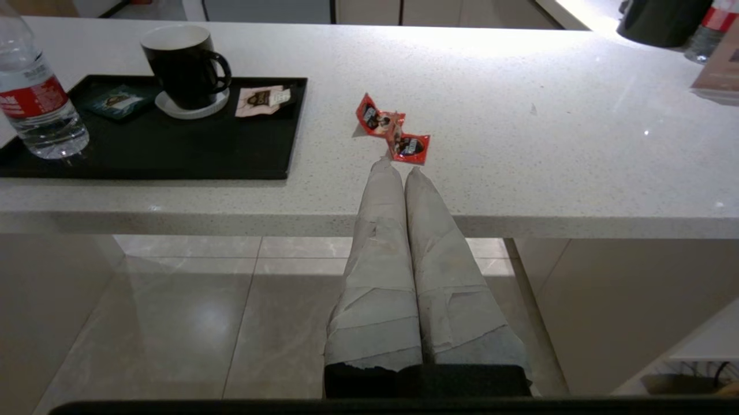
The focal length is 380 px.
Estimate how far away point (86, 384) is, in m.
1.13
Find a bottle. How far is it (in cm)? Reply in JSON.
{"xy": [37, 105], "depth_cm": 41.1}
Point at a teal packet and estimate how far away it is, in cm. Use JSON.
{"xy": [124, 100], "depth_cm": 53.8}
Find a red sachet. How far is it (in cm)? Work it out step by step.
Location: (376, 120)
Opposite edges: (357, 108), (390, 126)
Apparent size = √((390 − 357)² + (126 − 108)²) = 38 px
Physical size ≈ 5.2 cm
Depth = focal length × physical size / apparent size = 380 × 5.2 / 38 = 52.0 cm
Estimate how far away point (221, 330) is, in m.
1.27
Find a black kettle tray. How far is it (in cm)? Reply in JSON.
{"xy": [152, 146], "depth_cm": 46.8}
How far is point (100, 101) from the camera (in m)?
0.53
